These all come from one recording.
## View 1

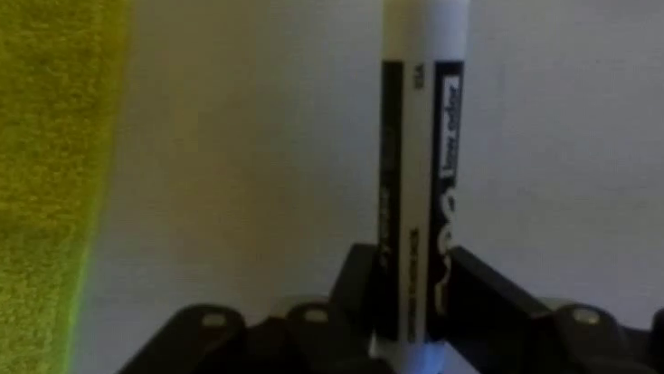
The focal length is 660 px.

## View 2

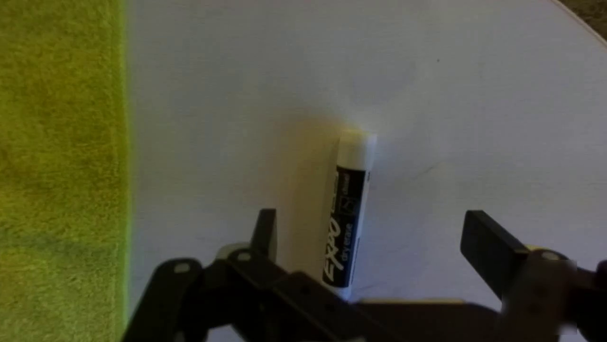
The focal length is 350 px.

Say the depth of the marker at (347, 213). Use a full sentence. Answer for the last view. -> Looking through the camera, the marker at (347, 213) is about 0.178 m away.
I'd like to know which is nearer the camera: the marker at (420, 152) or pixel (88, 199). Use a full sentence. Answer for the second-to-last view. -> Looking at the marker at (420, 152) and pixel (88, 199), what sits nearer the lens is the marker at (420, 152).
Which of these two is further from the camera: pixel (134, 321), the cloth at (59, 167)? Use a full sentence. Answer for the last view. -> Out of pixel (134, 321) and the cloth at (59, 167), the one further from the camera is the cloth at (59, 167).
